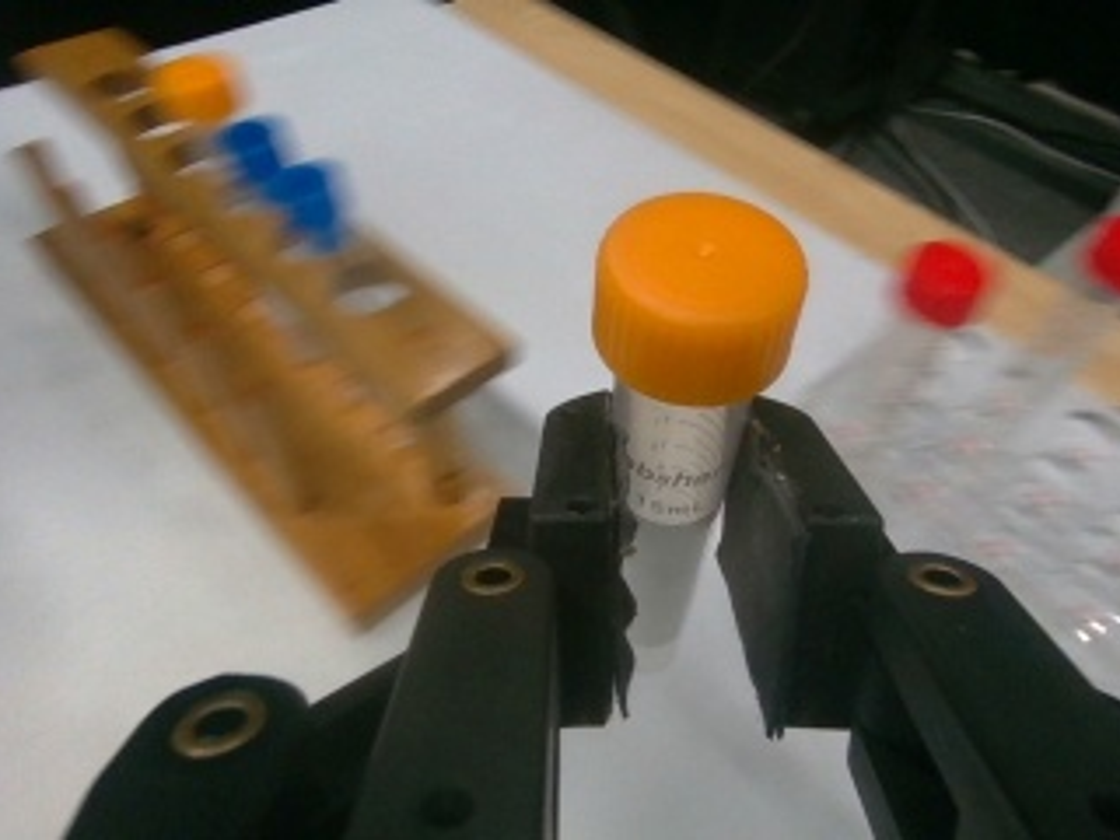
For the orange-capped tube at (698,288), the width is 1.5 cm.
The wooden tube rack appears at a camera distance of 29.9 cm.
